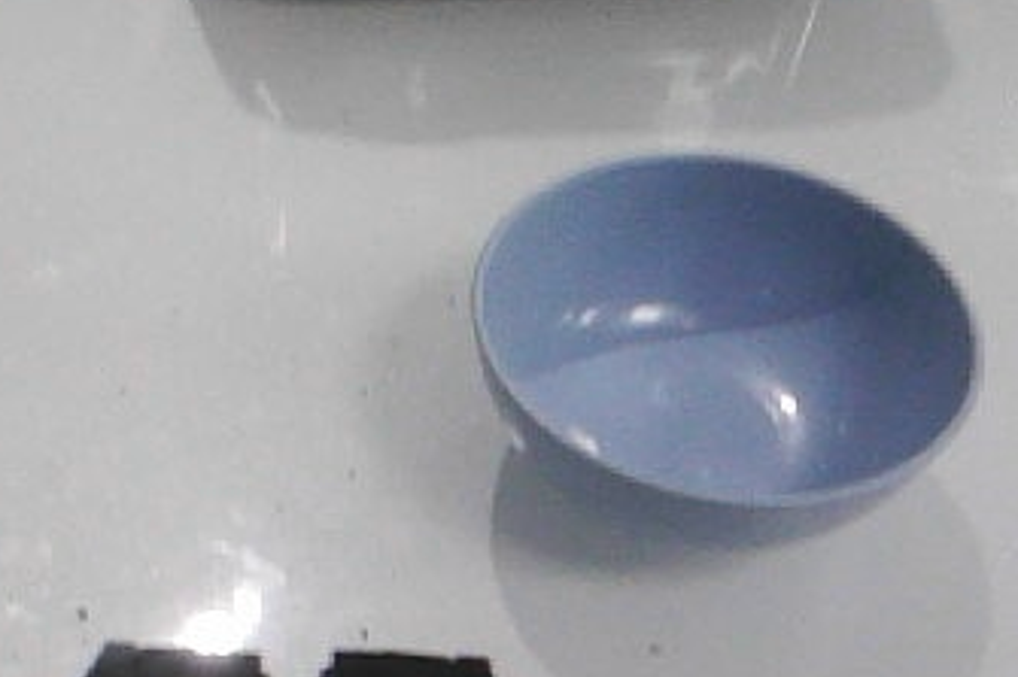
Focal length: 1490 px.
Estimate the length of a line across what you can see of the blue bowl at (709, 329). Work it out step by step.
True span ~ 13.3 cm
Opposite edges: (477, 290), (977, 374)
Span in the image = sqrt((977 - 477)**2 + (374 - 290)**2) = 507 px
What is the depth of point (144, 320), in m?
0.486
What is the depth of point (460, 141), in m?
0.543
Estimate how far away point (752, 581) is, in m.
0.416
